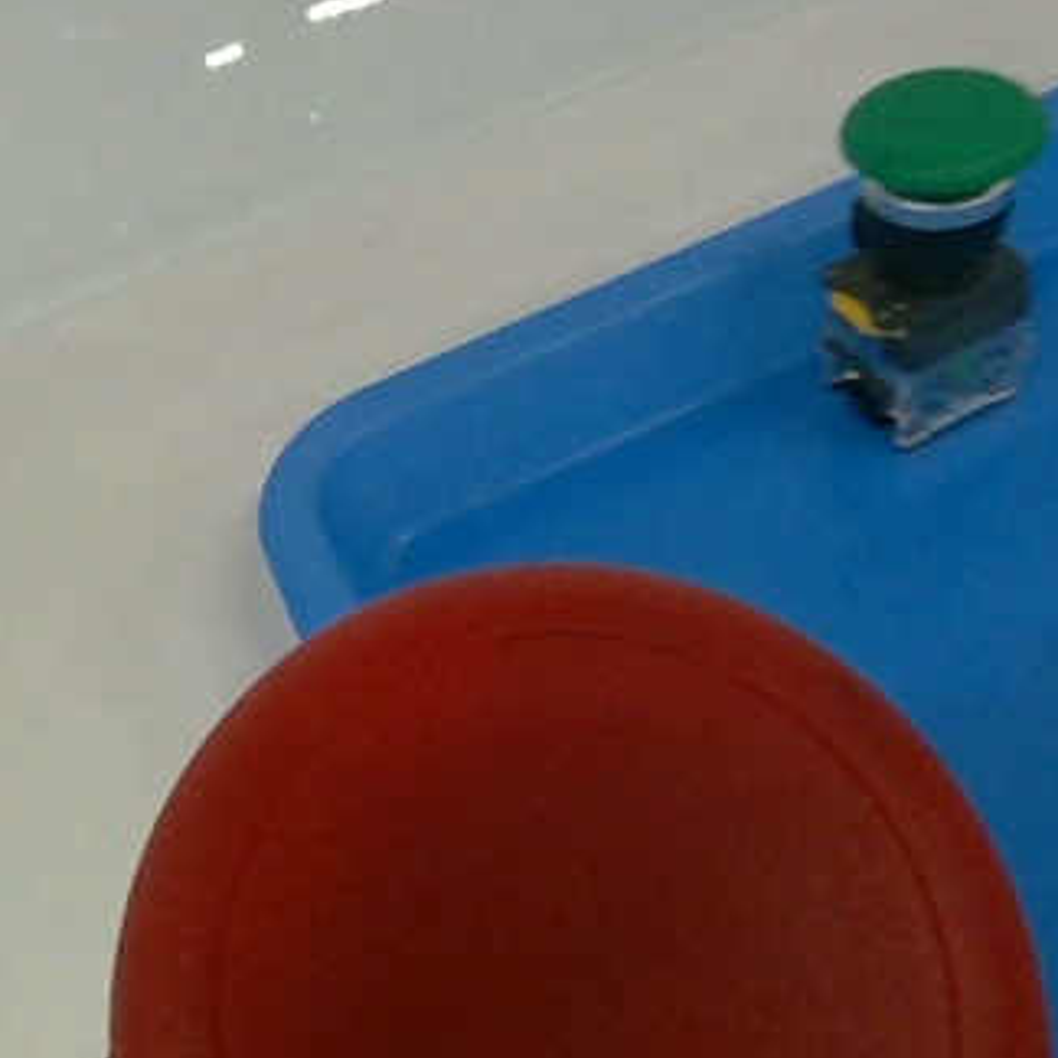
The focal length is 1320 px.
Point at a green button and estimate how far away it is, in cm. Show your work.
Position in the image: (932, 132)
Edges: (840, 135), (1046, 135)
Apparent span = 1046 - 840 = 206 px
Physical span ≈ 3.8 cm
Depth = focal length × physical span / apparent span = 1320 × 3.8 / 206 = 24.3 cm
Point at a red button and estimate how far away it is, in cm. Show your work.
Position in the image: (569, 925)
Edges: (128, 917), (1020, 917)
Apparent span = 1020 - 128 = 892 px
Physical span ≈ 4.6 cm
Depth = focal length × physical span / apparent span = 1320 × 4.6 / 892 = 6.8 cm
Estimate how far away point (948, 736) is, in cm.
25.6
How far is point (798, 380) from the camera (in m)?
0.323
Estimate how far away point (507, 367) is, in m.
0.310
